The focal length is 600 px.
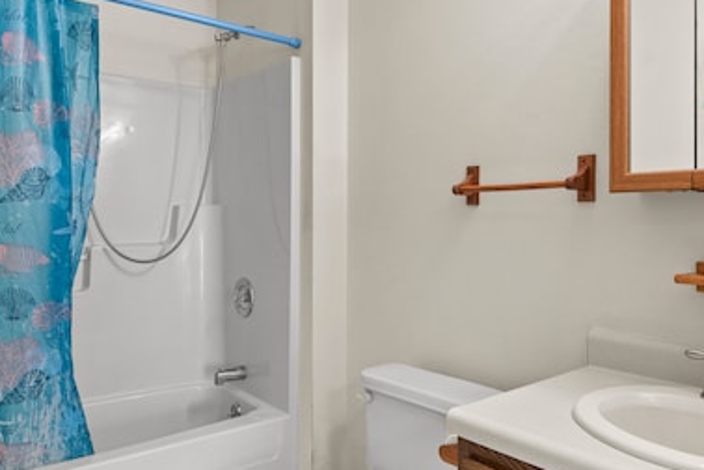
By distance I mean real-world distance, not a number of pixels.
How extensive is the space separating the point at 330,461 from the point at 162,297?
1.13 metres

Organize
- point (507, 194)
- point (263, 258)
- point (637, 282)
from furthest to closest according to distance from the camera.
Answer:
point (263, 258) → point (507, 194) → point (637, 282)

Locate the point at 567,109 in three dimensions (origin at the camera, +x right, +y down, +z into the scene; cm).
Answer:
(59, -34, 159)

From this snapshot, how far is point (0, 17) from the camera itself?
1.89 metres

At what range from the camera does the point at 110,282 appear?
281cm

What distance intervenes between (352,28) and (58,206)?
49.9 inches

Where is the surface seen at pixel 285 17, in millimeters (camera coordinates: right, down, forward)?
(-276, -925, 2544)

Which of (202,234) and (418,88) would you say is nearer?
(418,88)

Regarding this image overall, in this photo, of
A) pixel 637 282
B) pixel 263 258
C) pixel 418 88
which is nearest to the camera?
pixel 637 282

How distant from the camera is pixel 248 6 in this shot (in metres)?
2.82

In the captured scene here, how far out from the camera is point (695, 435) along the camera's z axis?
3.85 feet

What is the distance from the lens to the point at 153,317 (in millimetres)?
2912

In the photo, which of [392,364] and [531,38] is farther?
[392,364]

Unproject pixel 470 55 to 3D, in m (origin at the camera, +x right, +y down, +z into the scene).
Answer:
(0.38, -0.57, 1.87)

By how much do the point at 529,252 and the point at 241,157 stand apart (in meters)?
1.60

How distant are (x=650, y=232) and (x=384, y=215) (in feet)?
3.41

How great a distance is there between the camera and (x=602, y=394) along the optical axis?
1220 mm

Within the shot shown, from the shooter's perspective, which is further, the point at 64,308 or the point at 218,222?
the point at 218,222

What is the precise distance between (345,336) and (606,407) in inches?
54.6

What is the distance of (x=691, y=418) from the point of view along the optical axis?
118 centimetres

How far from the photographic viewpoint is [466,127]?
189 centimetres

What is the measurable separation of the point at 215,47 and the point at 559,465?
2696mm

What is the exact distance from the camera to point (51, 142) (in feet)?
6.35
